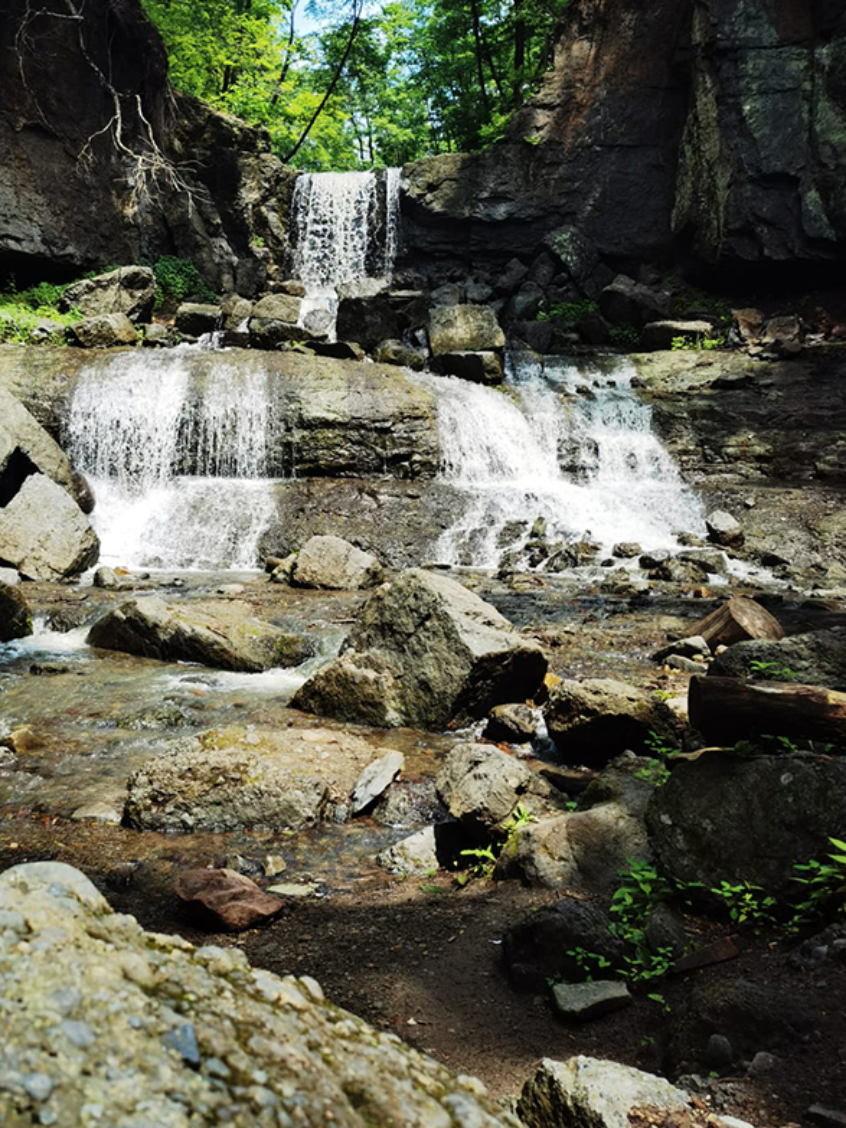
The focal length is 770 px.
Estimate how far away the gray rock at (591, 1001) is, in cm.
260.2
